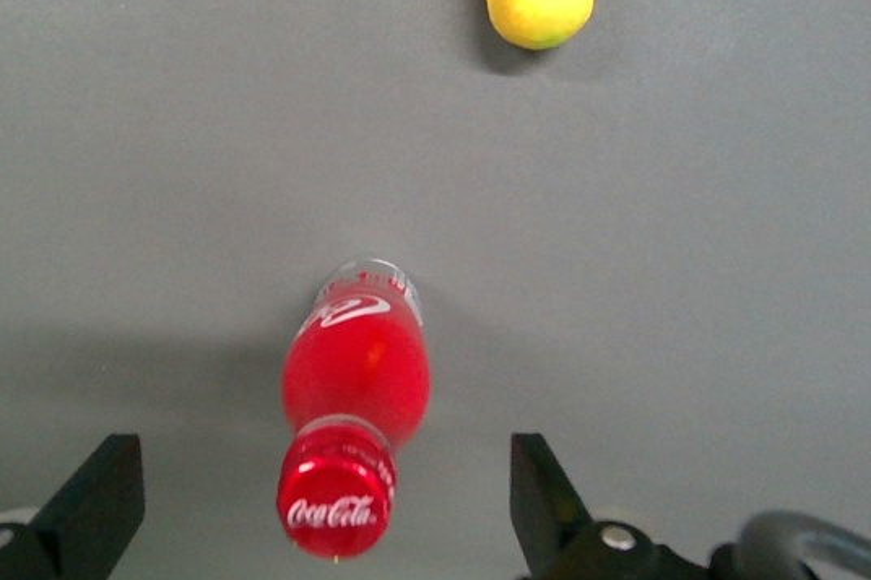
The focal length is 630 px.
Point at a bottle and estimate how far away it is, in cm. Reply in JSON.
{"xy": [356, 376], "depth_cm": 18.4}
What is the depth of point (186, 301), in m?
0.33
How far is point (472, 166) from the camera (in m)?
0.32
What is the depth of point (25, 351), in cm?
33.7
